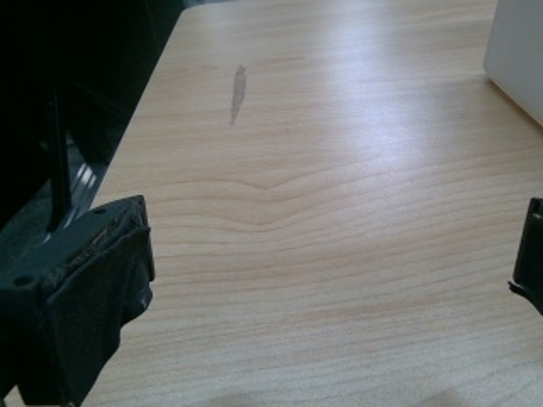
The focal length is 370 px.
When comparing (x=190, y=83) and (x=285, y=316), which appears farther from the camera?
(x=190, y=83)

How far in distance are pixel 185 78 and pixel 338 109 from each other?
5.28 inches

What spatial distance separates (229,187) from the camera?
0.195 metres

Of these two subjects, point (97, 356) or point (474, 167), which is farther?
point (474, 167)

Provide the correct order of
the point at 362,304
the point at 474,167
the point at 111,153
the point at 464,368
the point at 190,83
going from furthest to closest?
the point at 111,153 → the point at 190,83 → the point at 474,167 → the point at 362,304 → the point at 464,368

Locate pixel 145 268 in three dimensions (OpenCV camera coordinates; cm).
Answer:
(-3.0, 1.5, 8.9)

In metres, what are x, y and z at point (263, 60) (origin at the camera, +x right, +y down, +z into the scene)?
(-0.006, -0.123, 0.315)

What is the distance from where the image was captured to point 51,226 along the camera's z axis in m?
1.159

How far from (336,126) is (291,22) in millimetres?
205

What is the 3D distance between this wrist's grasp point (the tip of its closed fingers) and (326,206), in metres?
0.065

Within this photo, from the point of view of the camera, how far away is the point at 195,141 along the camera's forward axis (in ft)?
0.760

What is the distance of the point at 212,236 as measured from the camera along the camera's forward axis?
170 millimetres

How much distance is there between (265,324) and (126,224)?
7.3 centimetres

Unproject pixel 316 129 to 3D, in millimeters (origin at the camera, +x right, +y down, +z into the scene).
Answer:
(28, -46, 227)

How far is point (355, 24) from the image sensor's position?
0.359 m

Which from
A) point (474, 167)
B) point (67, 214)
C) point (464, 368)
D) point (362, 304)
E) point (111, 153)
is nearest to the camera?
point (464, 368)

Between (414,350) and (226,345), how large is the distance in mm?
65

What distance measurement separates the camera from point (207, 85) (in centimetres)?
28.9

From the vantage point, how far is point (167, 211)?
18.7cm

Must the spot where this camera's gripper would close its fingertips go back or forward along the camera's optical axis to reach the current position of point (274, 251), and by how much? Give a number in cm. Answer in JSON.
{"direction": "forward", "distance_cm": 4.7}

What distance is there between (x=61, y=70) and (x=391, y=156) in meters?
1.262

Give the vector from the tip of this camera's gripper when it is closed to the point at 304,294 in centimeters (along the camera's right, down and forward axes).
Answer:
(-0.4, 2.8, 3.0)

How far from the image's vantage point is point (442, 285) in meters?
0.138

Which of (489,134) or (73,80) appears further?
(73,80)

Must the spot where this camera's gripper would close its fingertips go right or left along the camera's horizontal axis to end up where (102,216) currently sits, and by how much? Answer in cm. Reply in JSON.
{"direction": "left", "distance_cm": 5.2}

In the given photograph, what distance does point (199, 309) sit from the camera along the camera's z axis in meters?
0.143

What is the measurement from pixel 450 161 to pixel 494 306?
0.087 m
